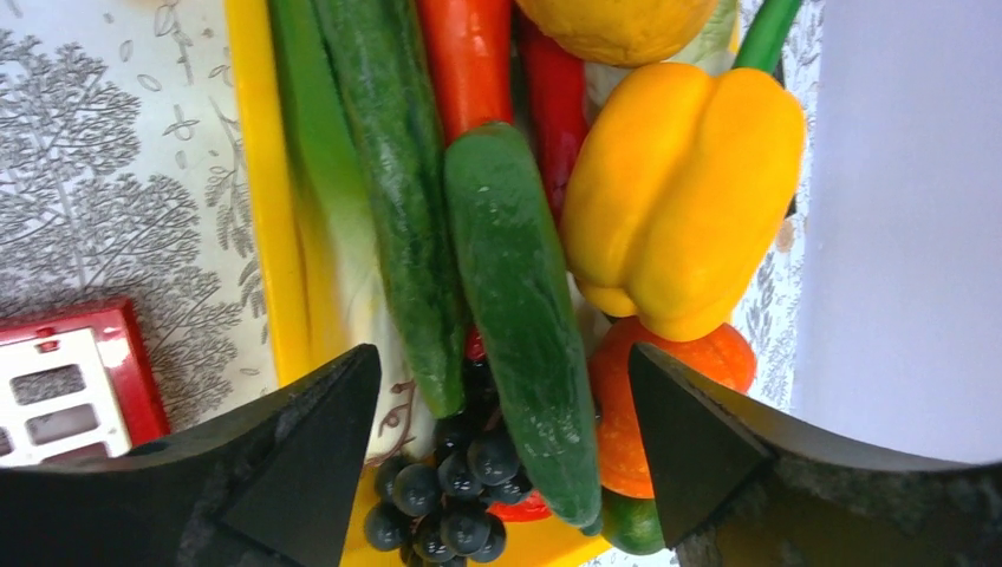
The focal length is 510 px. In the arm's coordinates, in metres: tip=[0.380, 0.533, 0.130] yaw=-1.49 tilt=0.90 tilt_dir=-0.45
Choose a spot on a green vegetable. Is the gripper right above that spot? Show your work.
Green vegetable: at (513, 271)
Where the gripper would land: (503, 352)
Gap right in the image ≈ 0.001 m
Gap up in the image ≈ 0.024 m
Image right, in the arm's axes = (cos(yaw), sin(yaw)) = (cos(-1.49), sin(-1.49)) = (0.081, -0.997)
Image up, in the arm's axes = (-sin(yaw), cos(yaw)) = (0.997, 0.081)
Move = gap right * image right + gap up * image up = 0.001 * (0.081, -0.997) + 0.024 * (0.997, 0.081) = (0.024, 0.001) m
Target = tip + move = (0.380, 0.533) + (0.024, 0.001) = (0.404, 0.534) m
Length of the move = sqrt(0.024^2 + 0.001^2) = 0.024 m
Lined up (within 0.02 m)? 0.024 >= 0.02, so no
